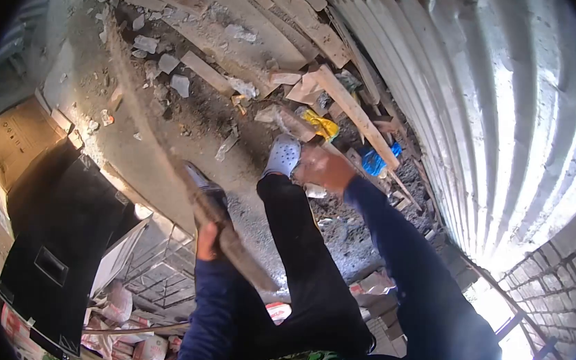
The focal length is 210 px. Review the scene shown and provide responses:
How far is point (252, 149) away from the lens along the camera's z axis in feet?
2.87

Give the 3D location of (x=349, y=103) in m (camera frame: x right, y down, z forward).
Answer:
(0.223, -0.279, 0.715)

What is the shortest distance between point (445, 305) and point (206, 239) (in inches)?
18.15

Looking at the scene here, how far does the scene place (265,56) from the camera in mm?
624

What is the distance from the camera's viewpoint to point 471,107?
0.25 meters

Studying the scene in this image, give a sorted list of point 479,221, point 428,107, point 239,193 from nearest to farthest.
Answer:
point 428,107 < point 479,221 < point 239,193

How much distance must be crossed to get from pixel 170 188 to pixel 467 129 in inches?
43.33

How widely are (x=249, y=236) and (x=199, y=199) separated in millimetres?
794

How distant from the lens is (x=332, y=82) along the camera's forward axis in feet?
2.15

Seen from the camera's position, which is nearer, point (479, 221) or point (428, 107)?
point (428, 107)

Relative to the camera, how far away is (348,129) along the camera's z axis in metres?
0.91

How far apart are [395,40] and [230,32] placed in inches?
19.78

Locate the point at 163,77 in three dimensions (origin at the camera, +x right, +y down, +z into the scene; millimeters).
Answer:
(-464, -380, 620)

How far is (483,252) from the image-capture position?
86.1cm

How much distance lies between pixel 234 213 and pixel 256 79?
0.63 meters

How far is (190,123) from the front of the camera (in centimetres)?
74.7

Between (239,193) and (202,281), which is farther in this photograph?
(239,193)

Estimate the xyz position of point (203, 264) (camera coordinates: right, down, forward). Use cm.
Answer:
(-17.3, 17.1, 38.5)

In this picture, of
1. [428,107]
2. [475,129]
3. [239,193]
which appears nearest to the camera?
[475,129]

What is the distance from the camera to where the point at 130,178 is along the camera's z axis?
0.81 m

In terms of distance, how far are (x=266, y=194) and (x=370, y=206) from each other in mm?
420

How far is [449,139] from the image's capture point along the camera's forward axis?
1.562 ft

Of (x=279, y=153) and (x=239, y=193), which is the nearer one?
(x=279, y=153)
